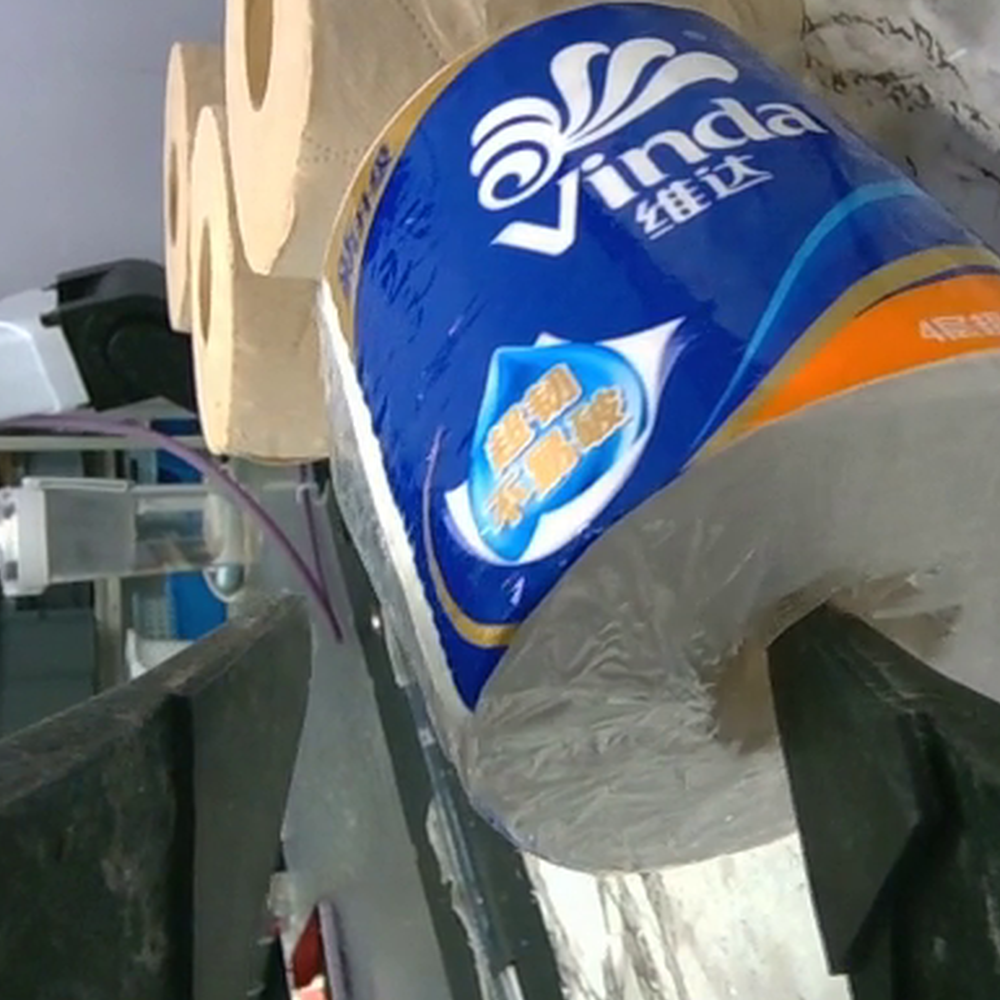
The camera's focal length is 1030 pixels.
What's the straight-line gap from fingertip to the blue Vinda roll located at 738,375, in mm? 61 millimetres
